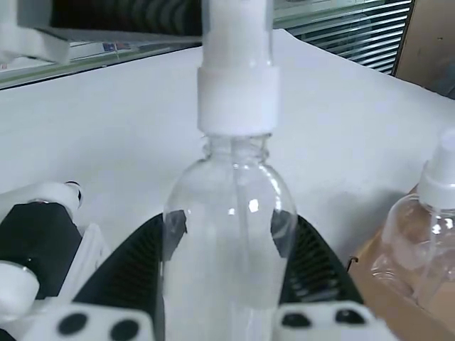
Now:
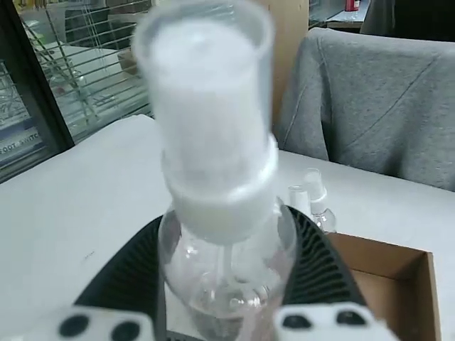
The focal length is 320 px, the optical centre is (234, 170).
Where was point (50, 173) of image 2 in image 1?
[182, 67]
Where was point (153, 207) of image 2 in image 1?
[276, 117]
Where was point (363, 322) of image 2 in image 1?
on the gripper
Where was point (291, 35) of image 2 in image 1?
out of view
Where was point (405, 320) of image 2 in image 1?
out of view
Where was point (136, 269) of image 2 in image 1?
on the gripper
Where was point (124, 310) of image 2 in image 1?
on the gripper
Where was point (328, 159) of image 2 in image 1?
out of view
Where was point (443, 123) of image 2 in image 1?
out of view
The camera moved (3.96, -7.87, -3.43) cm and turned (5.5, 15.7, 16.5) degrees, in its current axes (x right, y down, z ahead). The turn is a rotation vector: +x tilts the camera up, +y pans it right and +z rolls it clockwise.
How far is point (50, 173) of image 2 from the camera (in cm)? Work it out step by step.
Match in image 1: (182, 67)
Lens distortion: small
With the camera's turn undone = (182, 67) rotated by (-5.5, -15.7, -16.5) degrees = (63, 125)
Parallax in y = 125 - 173 = -48 px
Pixels from centre = 125 - 170 = -45 px
Depth = (focal length * move down - pixels from centre * move ahead) / parallax = (320 * (-7.87) - (-45) * (-3.43)) / (-48) = (-2518.4 - 154.35) / (-48) = -2672.75 / (-48) = 55.7 cm
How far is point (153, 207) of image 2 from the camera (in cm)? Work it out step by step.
Match in image 1: (276, 117)
Lens distortion: small
With the camera's turn undone = (276, 117) rotated by (-5.5, -15.7, -16.5) degrees = (177, 151)
Parallax in y = 151 - 207 = -56 px
Pixels from centre = 151 - 170 = -19 px
Depth = (focal length * move down - pixels from centre * move ahead) / parallax = (320 * (-7.87) - (-19) * (-3.43)) / (-56) = (-2518.4 - 65.17) / (-56) = -2583.57 / (-56) = 46.1 cm
